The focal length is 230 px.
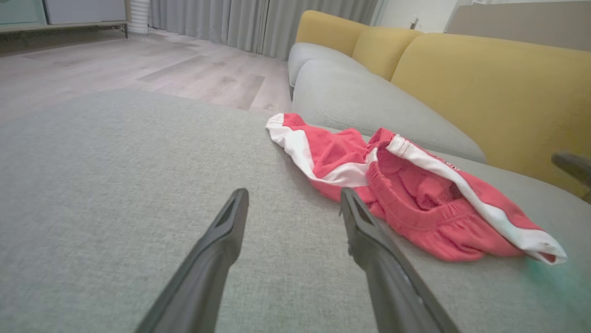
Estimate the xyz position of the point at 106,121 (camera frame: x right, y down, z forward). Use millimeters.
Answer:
(-227, -54, 272)

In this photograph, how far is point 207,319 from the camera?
5.9cm

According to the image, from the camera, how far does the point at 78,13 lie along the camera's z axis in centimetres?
168.8

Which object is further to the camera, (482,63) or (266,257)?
(482,63)

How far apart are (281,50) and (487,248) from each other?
366.3 centimetres

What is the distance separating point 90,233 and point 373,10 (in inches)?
154.28

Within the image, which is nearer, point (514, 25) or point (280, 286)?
point (280, 286)

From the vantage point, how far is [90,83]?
123.4cm

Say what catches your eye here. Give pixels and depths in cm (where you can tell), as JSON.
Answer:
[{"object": "shorts", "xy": [407, 195]}, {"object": "yellow backrest", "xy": [487, 76], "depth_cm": 82.5}]

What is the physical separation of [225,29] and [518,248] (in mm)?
3814

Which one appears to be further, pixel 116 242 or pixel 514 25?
pixel 514 25

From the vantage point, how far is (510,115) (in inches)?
27.95

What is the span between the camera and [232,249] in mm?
81

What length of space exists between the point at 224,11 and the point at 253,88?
2.046 m

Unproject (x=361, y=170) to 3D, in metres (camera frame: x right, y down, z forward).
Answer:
(0.066, 0.004, 0.233)

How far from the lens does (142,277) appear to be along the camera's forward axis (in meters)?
0.135

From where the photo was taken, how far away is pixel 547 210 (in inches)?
13.31

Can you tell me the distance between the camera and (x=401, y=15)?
2.320m
